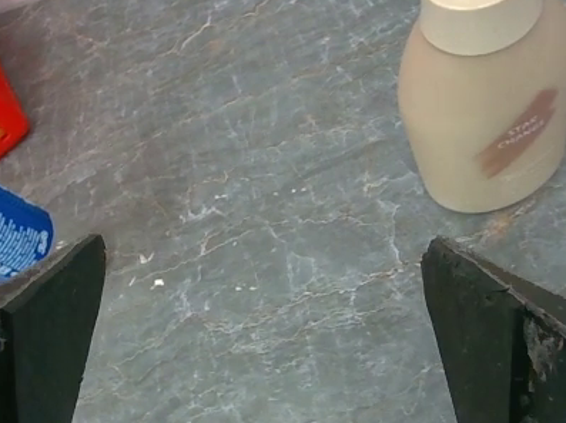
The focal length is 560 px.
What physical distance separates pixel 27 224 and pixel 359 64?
0.846ft

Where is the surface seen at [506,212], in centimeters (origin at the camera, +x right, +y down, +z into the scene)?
(13.2, 0.1, 33.3)

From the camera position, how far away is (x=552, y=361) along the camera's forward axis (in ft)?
0.279

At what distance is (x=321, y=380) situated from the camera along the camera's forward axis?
0.333m

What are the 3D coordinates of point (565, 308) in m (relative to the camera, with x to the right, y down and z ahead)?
(0.048, 0.016, 0.097)

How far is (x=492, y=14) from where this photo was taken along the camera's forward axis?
20.4cm

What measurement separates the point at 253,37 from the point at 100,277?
359 mm

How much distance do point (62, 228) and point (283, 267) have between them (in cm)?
20.4

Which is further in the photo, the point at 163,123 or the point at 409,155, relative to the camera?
the point at 163,123

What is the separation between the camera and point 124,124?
18.97 inches

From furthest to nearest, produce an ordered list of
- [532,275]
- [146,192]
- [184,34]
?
[184,34]
[146,192]
[532,275]

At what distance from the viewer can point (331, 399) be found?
0.327 m

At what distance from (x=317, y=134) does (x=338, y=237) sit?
83mm

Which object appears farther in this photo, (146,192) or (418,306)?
(146,192)

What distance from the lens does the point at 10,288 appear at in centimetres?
10.7

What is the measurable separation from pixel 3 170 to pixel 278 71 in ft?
0.918

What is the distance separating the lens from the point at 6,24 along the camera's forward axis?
62.1cm

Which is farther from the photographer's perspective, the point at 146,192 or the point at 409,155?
the point at 146,192

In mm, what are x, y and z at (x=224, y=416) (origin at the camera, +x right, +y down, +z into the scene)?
(-36, 125, 346)

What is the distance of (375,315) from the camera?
337 millimetres

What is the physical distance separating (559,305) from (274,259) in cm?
28.4

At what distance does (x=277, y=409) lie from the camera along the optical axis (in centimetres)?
33.6

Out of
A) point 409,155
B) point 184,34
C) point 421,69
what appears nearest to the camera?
point 421,69
